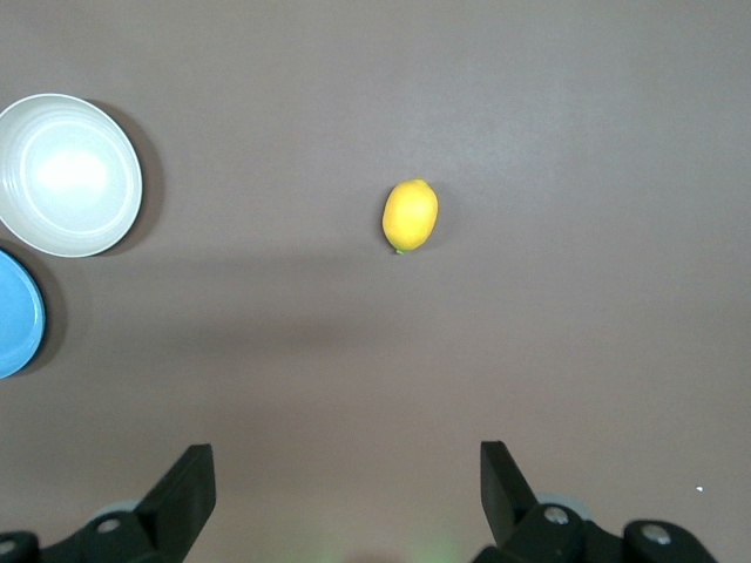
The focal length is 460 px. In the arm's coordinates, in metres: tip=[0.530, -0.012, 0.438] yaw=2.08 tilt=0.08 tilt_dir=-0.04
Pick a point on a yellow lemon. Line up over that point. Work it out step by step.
Yellow lemon: pixel (411, 211)
Going straight down, the gripper lands at: (381, 266)
Gap right in the image ≈ 0.036 m
Gap up in the image ≈ 0.074 m
Image right, in the arm's axes = (cos(yaw), sin(yaw)) = (cos(2.08), sin(2.08)) = (-0.487, 0.873)
Image up, in the arm's axes = (-sin(yaw), cos(yaw)) = (-0.873, -0.487)
Move = gap right · image right + gap up · image up = 0.036 · (-0.487, 0.873) + 0.074 · (-0.873, -0.487) = (-0.082, -0.005) m
New position = tip + move = (0.530, -0.012) + (-0.082, -0.005) = (0.448, -0.017) m
Distance to move = √((-0.082)² + (-0.005)²) = 0.082 m
Already lined up (within 0.02 m)? 0.082 ≥ 0.02, so no
